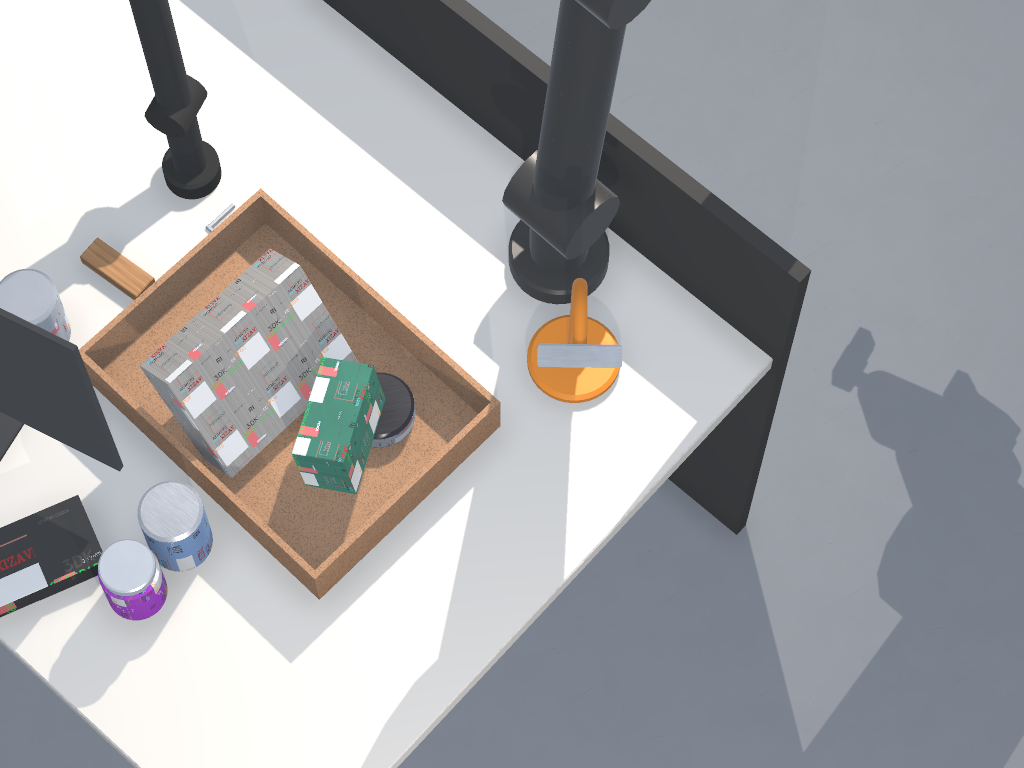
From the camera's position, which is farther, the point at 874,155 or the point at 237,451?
the point at 874,155

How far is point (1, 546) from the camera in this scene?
2.915 meters

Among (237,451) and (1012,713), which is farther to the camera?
(1012,713)

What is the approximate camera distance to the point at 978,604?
11.704 feet

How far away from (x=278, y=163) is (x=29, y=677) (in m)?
0.866

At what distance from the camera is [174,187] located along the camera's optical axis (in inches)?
122.22

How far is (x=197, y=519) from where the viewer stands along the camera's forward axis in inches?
112.10

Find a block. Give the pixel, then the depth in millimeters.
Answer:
(116, 269), 3067 millimeters

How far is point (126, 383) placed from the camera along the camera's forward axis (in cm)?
302.7

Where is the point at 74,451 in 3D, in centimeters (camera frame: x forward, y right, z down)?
(299.7, -51.6, 8.0)

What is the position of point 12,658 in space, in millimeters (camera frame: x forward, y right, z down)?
(3534, -695, 382)

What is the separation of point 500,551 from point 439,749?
623 mm

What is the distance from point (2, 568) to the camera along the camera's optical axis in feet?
9.529

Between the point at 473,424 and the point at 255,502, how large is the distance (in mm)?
274

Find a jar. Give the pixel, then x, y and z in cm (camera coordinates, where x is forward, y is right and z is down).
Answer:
(132,579), at (283.0, -42.3, 21.8)

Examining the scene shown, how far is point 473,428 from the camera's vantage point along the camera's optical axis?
2.931 m

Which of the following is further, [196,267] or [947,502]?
[947,502]

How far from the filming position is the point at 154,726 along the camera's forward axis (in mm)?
2867

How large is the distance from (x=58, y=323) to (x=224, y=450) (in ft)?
0.846
